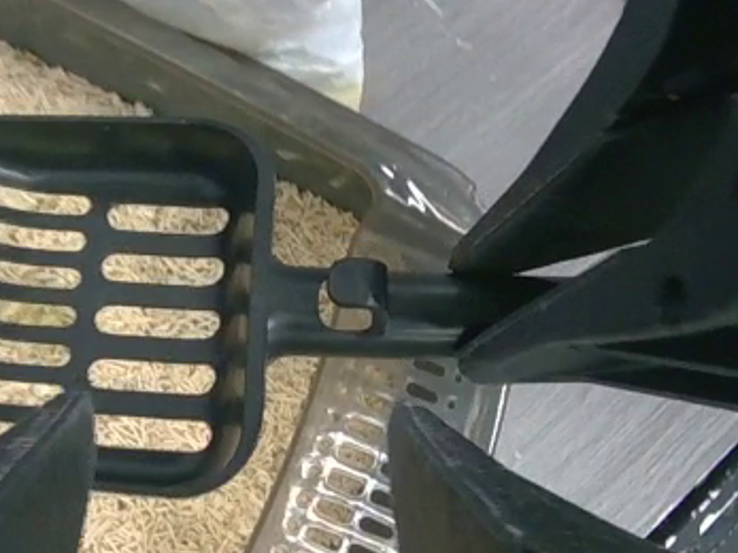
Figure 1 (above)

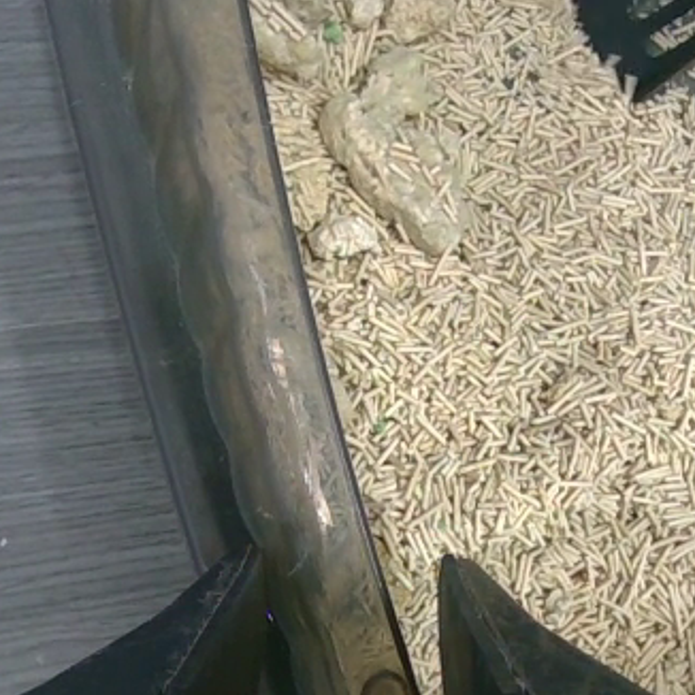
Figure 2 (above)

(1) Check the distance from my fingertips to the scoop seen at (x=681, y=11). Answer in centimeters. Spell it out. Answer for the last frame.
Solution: Twenty centimetres
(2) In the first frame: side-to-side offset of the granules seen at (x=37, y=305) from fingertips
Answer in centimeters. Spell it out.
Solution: Left six centimetres
